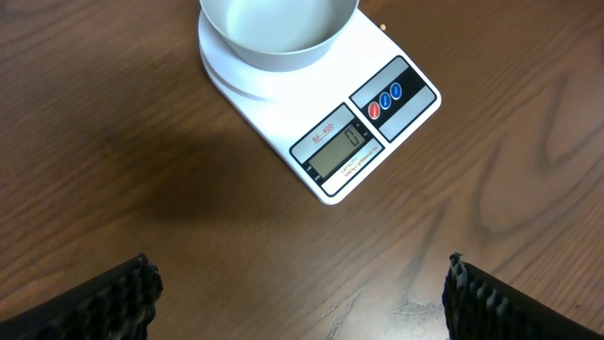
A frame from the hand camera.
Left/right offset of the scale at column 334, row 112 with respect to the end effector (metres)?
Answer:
right 0.03m
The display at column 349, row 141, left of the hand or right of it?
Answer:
right
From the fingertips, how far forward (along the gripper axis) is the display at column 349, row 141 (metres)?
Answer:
0.18m
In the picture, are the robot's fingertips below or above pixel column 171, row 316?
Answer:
above
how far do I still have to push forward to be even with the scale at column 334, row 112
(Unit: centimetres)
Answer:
19cm
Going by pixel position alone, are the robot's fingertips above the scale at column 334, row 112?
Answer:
no
